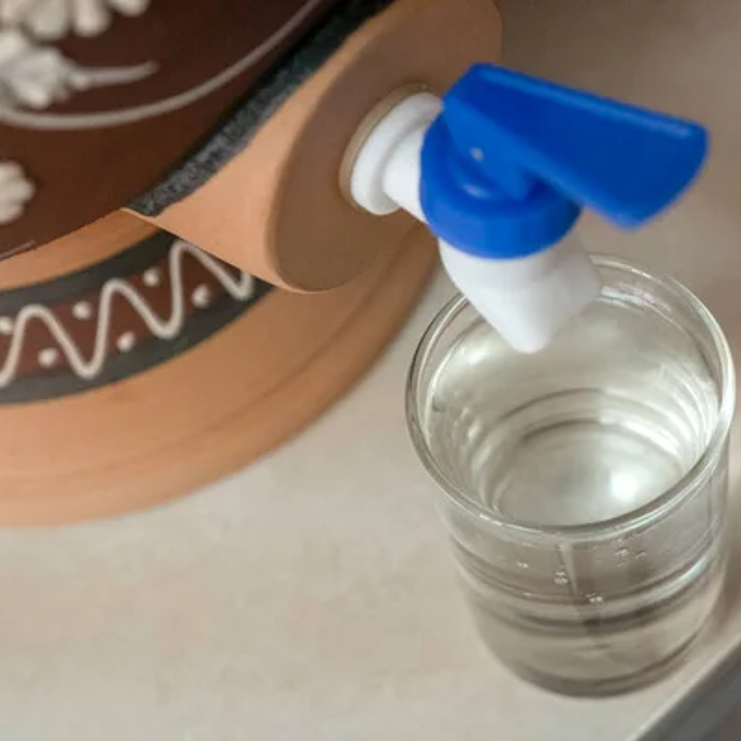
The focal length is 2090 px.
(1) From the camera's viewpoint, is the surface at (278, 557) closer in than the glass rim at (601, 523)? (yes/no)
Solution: no
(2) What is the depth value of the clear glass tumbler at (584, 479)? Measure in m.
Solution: 0.530m
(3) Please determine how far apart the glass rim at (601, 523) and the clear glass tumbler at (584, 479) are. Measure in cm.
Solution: 7.4cm
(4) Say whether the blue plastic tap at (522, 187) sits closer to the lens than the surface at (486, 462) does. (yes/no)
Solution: yes
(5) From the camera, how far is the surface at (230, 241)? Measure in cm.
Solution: 45.6cm
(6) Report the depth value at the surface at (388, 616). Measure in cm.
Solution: 52.4cm
